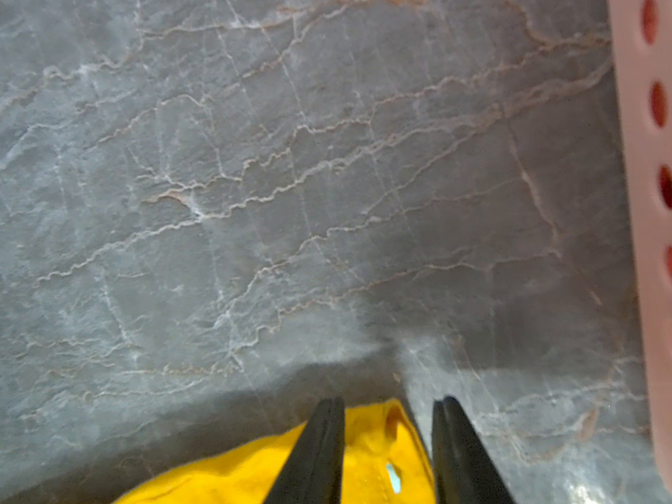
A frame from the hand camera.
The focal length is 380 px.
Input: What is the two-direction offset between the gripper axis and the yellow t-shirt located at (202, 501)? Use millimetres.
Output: 61 mm to the left; 48 mm down
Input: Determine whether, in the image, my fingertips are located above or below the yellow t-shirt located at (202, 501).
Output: above
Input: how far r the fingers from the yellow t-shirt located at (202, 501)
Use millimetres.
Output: 78 mm
